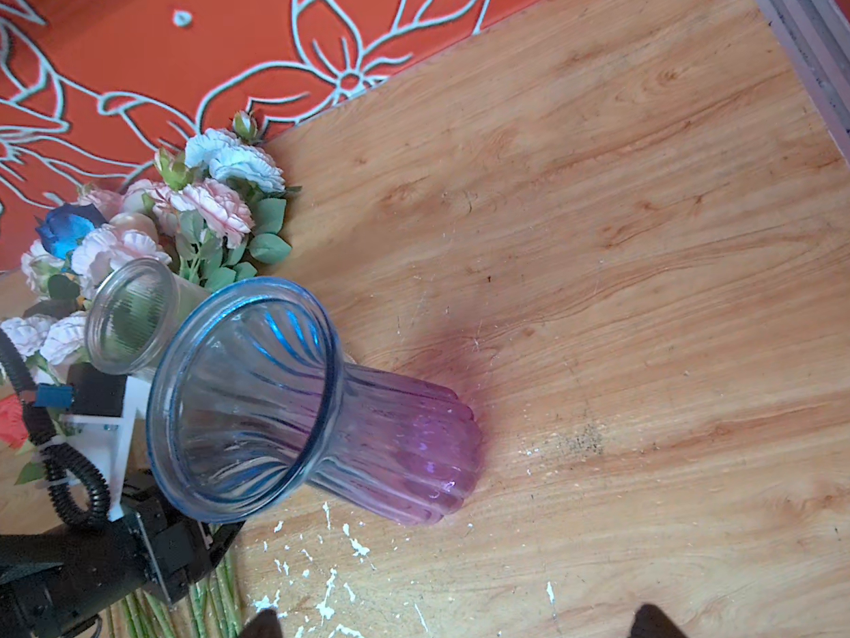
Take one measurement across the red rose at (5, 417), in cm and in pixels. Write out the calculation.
True span ≈ 5.4 cm
Opposite edges: (2, 399), (12, 448)
Apparent span = √((12 − 2)² + (448 − 399)²) = 50 px
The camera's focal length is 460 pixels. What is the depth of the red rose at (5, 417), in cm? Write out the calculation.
Depth = focal length × true span ÷ apparent span = 460 × 5.4 ÷ 50 = 49.7 cm
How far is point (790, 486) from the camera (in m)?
0.30
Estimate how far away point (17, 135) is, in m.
0.55
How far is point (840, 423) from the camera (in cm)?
30.3
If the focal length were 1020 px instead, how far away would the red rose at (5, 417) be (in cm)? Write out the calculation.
Depth = focal length × true span ÷ apparent span = 1020 × 5.4 ÷ 50 = 110.2 cm
